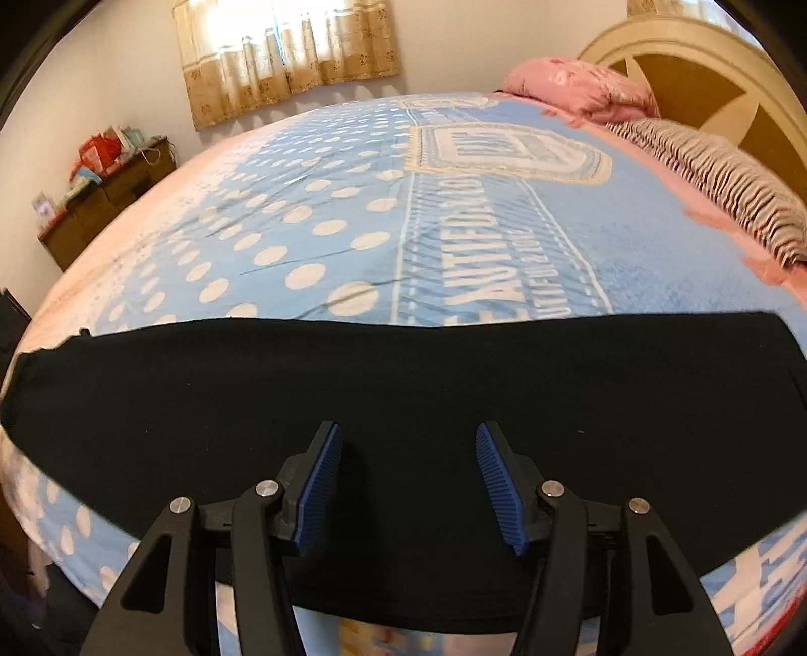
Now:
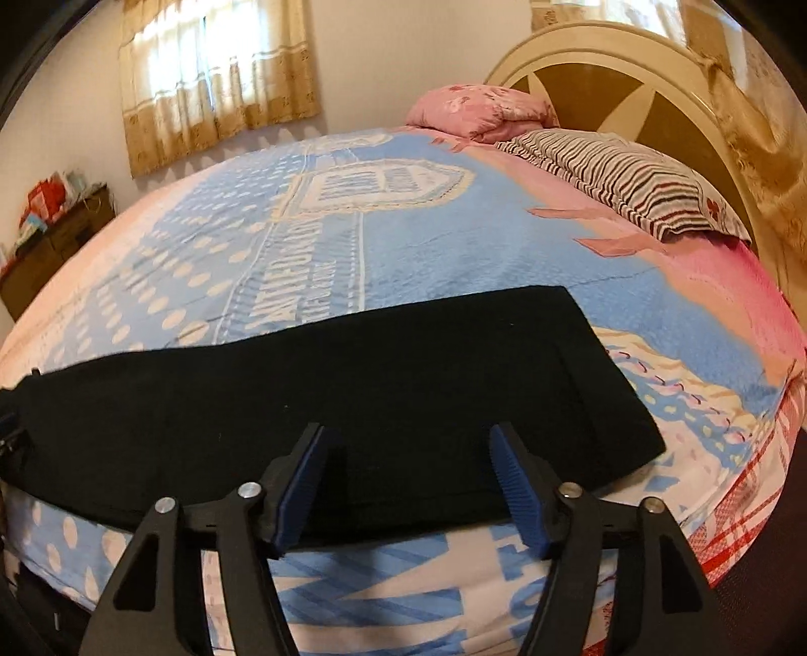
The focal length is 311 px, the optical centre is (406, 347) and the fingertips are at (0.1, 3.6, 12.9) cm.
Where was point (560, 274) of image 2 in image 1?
[749, 297]
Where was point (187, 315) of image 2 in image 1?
[329, 273]
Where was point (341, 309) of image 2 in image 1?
[579, 296]
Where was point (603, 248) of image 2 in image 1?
[760, 272]
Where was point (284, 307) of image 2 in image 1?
[497, 280]
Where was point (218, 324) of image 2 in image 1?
[394, 291]
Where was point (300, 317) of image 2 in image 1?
[531, 299]
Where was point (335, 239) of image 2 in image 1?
[512, 204]
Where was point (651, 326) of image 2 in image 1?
out of view
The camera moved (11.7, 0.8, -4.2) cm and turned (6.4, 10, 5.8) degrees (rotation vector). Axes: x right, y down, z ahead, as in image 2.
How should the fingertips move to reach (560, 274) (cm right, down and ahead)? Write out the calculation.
Same point in image 1: (749, 297)
Lens distortion: too large to triangulate
Depth: about 21.3 cm
Right of the camera: about 11.8 cm
Down from the camera: about -5.6 cm
Offset = (right, down, depth) - fingertips = (11.8, -5.6, 21.3) - (0.1, 3.6, 12.9) = (11.7, -9.2, 8.4) cm
Would closing now pinch that exact spot? no
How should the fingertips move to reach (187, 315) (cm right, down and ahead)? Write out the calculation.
Same point in image 1: (329, 273)
Lens distortion: too large to triangulate
Depth: about 24.6 cm
Right of the camera: about -21.3 cm
Down from the camera: about -3.1 cm
Offset = (right, down, depth) - fingertips = (-21.3, -3.1, 24.6) - (0.1, 3.6, 12.9) = (-21.4, -6.7, 11.7) cm
Would closing now pinch that exact spot? no
